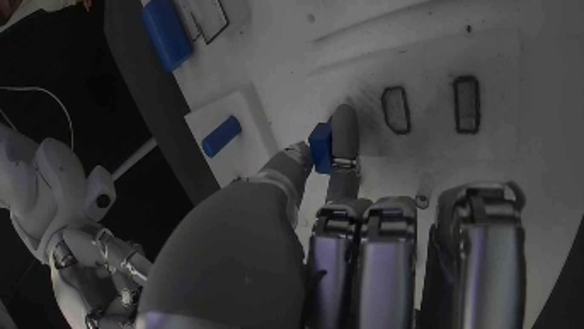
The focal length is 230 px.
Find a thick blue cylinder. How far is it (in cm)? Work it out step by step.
Pixel: (160, 17)
Endpoints: (153, 0), (180, 65)
Apparent size = √((180 - 153)² + (65 - 0)²) = 70 px
Actual size ≈ 6.0 cm
Depth = focal length × actual size / apparent size = 230 × 6.0 / 70 = 19.7 cm
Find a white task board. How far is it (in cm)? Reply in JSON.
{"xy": [242, 157], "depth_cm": 24.1}
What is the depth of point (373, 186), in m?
0.167
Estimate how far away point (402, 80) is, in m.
0.105
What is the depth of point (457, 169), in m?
0.117
